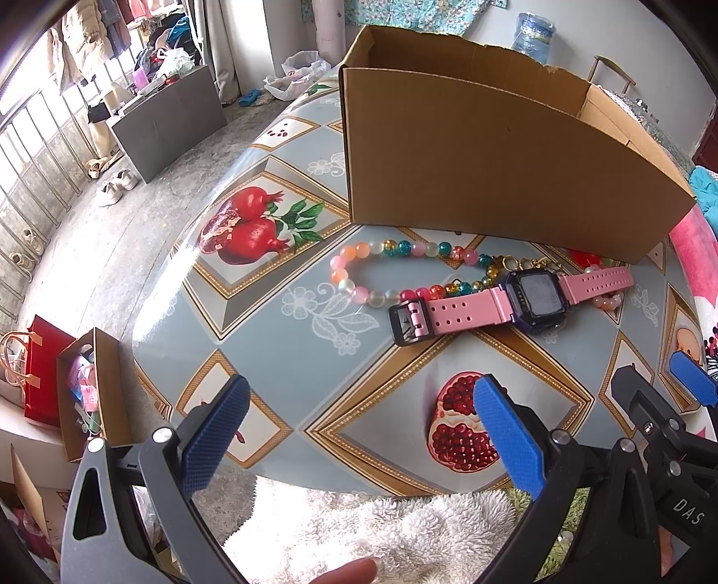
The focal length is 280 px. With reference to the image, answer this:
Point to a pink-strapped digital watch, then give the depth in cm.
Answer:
(516, 303), 14.6 cm

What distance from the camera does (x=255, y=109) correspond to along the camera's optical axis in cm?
118.6

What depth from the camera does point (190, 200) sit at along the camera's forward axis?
2.878 feet

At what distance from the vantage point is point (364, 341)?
15.3 centimetres

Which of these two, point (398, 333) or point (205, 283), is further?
point (205, 283)

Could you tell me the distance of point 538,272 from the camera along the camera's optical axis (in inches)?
6.09

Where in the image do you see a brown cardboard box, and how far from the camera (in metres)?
(485, 171), 0.144 metres

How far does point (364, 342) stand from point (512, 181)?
14.0 centimetres

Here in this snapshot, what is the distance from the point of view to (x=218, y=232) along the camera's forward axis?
0.633ft

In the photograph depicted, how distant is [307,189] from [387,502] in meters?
0.235

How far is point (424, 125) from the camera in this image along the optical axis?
12.1 centimetres

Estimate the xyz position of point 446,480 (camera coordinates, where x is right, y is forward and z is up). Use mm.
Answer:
(50, 131, -103)

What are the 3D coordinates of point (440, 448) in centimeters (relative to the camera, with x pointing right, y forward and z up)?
(4.4, 13.2, -7.9)

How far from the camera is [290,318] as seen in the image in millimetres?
160

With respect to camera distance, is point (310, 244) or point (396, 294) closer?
point (396, 294)

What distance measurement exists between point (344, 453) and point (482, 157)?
0.604 ft

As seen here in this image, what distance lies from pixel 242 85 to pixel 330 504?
6.476 feet

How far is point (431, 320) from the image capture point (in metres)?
0.148

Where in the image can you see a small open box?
(88, 387)

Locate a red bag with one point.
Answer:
(41, 373)

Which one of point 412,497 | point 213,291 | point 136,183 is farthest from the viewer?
point 136,183
